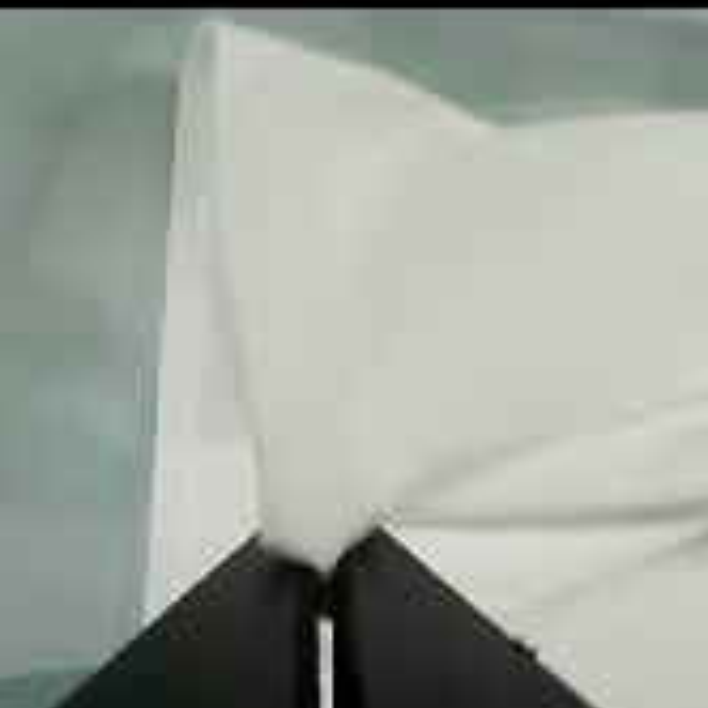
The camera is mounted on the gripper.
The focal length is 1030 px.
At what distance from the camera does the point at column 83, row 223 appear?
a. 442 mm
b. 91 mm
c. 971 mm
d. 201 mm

d. 201 mm

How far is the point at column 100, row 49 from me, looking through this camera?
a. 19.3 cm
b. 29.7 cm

a. 19.3 cm

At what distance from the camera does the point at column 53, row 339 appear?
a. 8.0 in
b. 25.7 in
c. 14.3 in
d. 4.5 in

a. 8.0 in

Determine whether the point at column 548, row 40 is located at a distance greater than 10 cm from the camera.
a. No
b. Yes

b. Yes

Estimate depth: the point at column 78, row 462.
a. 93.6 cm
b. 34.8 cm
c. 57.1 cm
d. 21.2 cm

d. 21.2 cm

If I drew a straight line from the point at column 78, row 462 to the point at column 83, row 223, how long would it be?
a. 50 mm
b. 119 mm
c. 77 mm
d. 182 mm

a. 50 mm

